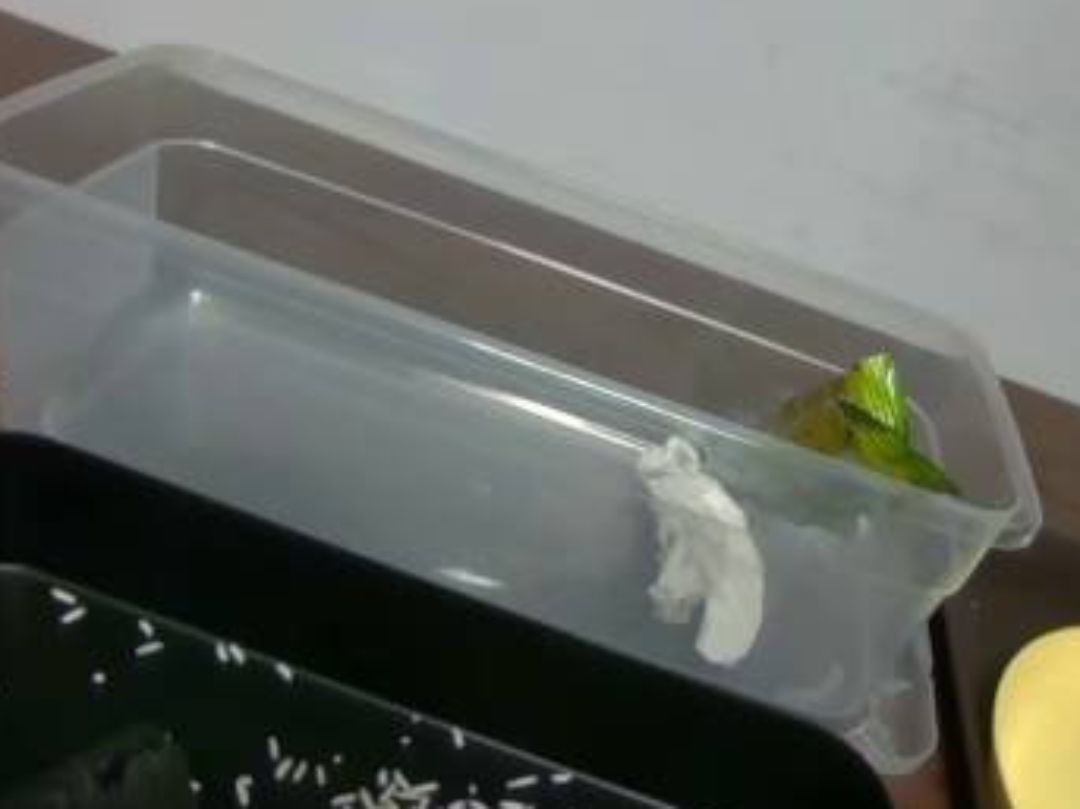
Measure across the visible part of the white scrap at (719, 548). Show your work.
True size ≈ 2.6 cm
Endpoints: (661, 554), (752, 546)
Size in pixels = √((752 − 661)² + (554 − 546)²) = 91 px
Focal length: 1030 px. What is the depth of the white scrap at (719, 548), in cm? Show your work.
Distance from the camera = focal length × true size ÷ size in pixels = 1030 × 2.6 ÷ 91 = 29.4 cm
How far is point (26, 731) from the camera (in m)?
0.244
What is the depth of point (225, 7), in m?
0.569
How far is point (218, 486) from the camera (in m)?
0.306
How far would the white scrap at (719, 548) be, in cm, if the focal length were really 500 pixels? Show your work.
Distance from the camera = focal length × true size ÷ size in pixels = 500 × 2.6 ÷ 91 = 14.3 cm
